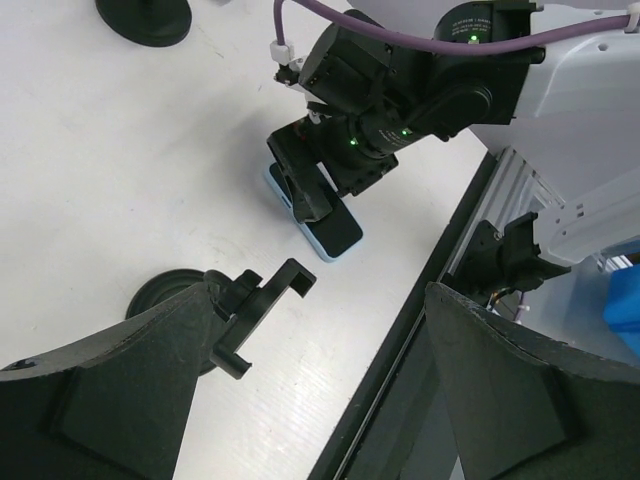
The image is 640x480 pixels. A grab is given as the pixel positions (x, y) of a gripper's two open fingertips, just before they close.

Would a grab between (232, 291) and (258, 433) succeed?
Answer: No

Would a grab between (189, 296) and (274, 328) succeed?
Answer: Yes

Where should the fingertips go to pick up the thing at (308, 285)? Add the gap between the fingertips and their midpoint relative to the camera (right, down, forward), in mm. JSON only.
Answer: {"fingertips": [[224, 249], [263, 341]], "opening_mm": 66, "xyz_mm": [-52, 32, 257]}

